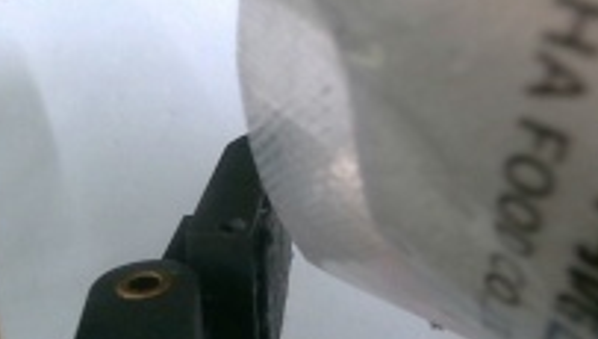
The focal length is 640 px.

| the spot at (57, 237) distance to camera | 10.0 inches. |
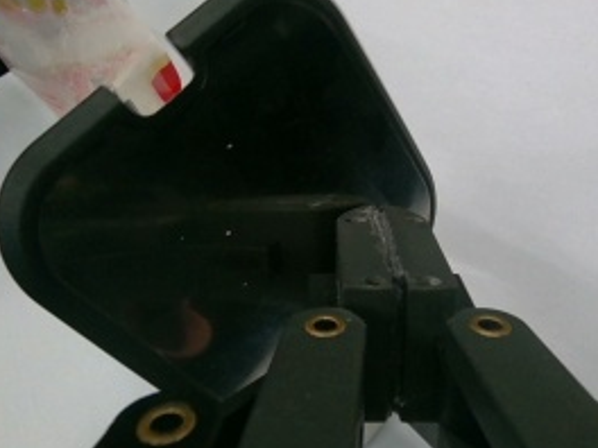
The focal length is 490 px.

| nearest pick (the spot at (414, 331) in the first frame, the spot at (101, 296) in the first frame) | The spot at (101, 296) in the first frame. |
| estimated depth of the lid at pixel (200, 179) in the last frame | 4.7 inches. |
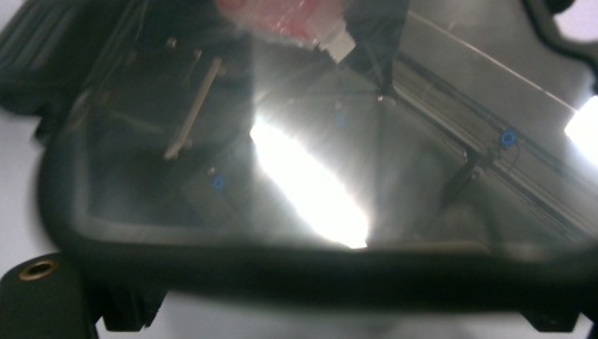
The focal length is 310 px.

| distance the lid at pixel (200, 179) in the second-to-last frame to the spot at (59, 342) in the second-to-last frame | 8.0 inches. |
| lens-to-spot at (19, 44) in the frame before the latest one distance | 10.8 inches. |
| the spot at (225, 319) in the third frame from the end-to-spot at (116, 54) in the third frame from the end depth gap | 8.9 inches. |
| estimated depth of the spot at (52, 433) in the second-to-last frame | 9.6 inches. |
